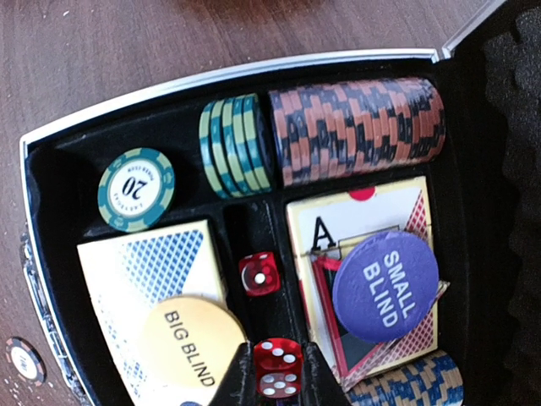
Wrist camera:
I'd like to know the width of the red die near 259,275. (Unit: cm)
I'd estimate 1.5 cm.
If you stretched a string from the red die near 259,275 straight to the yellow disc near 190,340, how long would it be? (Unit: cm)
About 4.1 cm.
